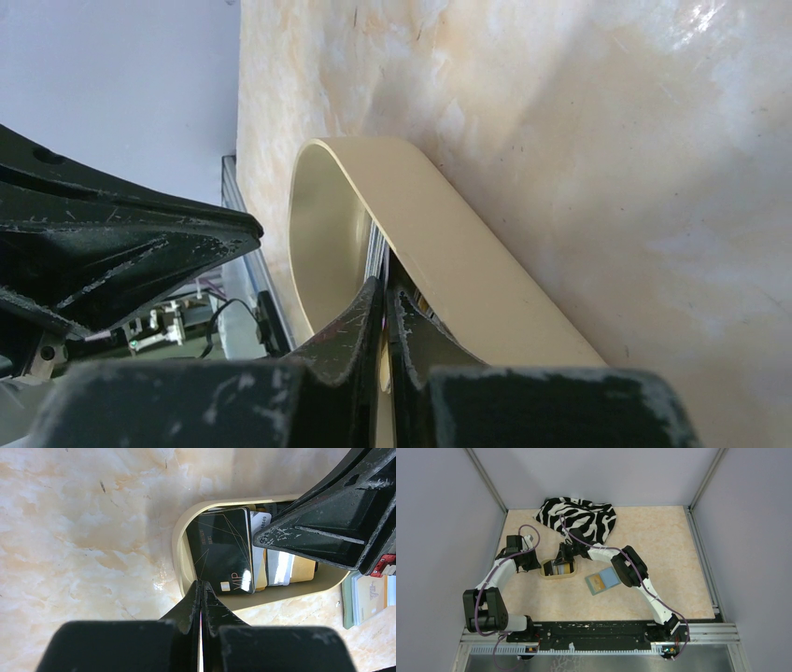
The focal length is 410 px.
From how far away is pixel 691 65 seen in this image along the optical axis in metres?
0.085

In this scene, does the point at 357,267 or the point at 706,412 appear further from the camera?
the point at 357,267

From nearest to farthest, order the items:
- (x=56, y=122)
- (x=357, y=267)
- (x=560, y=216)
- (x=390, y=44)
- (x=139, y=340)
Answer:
(x=560, y=216), (x=390, y=44), (x=357, y=267), (x=56, y=122), (x=139, y=340)

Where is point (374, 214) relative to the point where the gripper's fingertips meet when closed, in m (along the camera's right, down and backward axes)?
(-0.003, -0.024, 0.026)

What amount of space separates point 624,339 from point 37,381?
0.207 m

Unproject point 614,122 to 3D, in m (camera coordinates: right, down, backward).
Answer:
(0.055, -0.026, -0.101)

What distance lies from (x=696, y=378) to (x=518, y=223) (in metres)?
0.062

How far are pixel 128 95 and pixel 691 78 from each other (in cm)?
52.0

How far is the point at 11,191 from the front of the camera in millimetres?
132

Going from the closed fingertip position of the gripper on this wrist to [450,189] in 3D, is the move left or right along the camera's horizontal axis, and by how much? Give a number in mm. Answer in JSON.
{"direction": "right", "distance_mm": 23}

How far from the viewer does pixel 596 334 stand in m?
0.115

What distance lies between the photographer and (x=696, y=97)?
0.085 metres

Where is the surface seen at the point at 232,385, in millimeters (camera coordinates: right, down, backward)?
(-13, 13, -32)

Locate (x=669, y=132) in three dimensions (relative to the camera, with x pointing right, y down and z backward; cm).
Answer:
(6.2, -2.1, -9.1)

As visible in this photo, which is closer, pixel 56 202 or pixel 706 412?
pixel 706 412

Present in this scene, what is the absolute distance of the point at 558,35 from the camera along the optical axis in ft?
0.360

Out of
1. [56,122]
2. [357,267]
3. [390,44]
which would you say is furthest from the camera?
[56,122]

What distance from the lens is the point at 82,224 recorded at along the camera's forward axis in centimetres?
14.0

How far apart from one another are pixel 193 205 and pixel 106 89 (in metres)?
0.372

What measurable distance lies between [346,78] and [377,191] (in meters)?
0.111

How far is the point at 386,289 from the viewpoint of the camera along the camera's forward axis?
127 mm

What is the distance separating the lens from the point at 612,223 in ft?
0.347

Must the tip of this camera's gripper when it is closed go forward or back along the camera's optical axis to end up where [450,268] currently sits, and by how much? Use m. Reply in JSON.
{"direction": "back", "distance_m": 0.033}

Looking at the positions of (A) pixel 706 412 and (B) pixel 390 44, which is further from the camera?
(B) pixel 390 44

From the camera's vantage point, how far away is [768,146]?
0.252ft

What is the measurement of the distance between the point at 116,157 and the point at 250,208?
190 mm

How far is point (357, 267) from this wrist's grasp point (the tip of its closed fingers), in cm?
7.5
